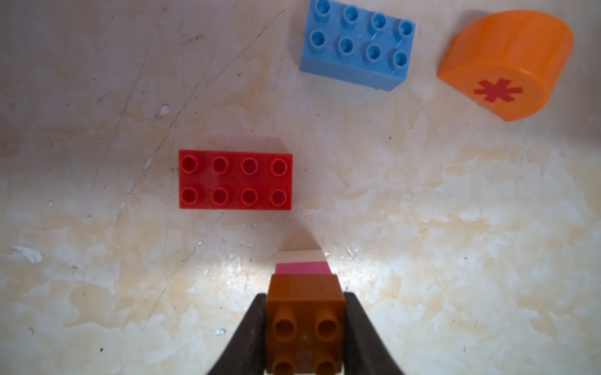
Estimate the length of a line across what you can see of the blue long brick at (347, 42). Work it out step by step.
Physical size ≈ 6.2 cm
Edge pixels: (304, 32), (410, 57)
Size in the image = √((410 − 304)² + (57 − 32)²) = 109 px
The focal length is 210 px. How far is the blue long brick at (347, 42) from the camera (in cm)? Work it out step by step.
Distance from the camera = focal length × physical size / size in the image = 210 × 6.2 / 109 = 11.9 cm
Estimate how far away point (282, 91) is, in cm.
13.8
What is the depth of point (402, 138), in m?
0.147
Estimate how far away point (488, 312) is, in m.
0.163
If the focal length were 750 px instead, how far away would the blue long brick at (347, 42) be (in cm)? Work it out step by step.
Distance from the camera = focal length × physical size / size in the image = 750 × 6.2 / 109 = 42.7 cm
